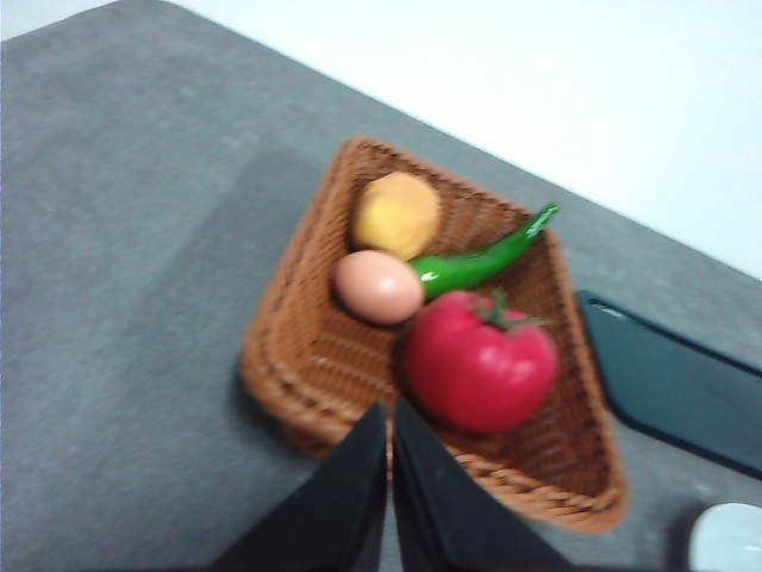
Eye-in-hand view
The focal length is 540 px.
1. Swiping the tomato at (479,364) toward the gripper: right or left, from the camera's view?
left
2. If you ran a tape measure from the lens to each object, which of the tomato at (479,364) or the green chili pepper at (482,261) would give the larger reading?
the green chili pepper
